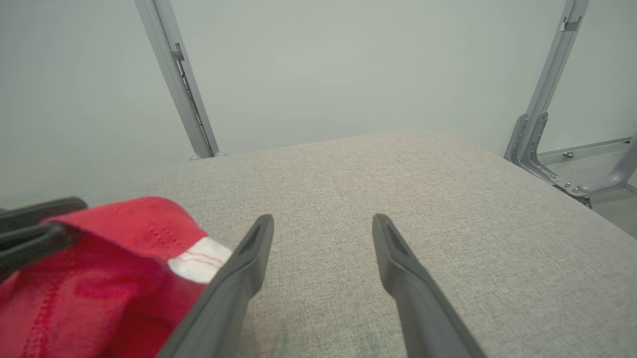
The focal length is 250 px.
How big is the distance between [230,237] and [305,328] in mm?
102

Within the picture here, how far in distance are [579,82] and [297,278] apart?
3.578 ft

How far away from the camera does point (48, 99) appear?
21.16 inches

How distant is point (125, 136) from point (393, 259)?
771 mm

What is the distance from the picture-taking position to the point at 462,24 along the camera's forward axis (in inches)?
23.52

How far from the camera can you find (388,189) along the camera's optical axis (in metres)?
0.25

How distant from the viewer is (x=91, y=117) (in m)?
0.58

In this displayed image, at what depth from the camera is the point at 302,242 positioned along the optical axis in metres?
0.20

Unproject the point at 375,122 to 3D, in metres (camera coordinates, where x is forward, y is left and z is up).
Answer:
(0.715, -0.168, 0.224)

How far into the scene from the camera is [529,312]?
14.0cm

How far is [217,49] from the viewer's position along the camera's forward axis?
1.809 feet

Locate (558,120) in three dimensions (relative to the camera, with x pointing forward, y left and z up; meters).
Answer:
(0.796, -0.816, 0.265)

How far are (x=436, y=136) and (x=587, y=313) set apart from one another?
282 millimetres

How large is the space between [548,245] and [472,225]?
53mm

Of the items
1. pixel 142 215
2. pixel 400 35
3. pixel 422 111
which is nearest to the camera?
pixel 142 215

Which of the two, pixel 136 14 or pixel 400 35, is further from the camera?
pixel 400 35

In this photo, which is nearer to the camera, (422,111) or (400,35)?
(400,35)

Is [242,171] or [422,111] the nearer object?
[242,171]

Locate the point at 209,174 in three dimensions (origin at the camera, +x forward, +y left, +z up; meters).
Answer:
(0.312, 0.138, 0.030)

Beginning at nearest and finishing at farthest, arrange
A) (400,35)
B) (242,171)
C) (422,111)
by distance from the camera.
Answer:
(242,171) → (400,35) → (422,111)

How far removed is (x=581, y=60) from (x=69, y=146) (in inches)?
57.40

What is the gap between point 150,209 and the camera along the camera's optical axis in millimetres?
95

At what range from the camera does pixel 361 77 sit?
0.64 meters
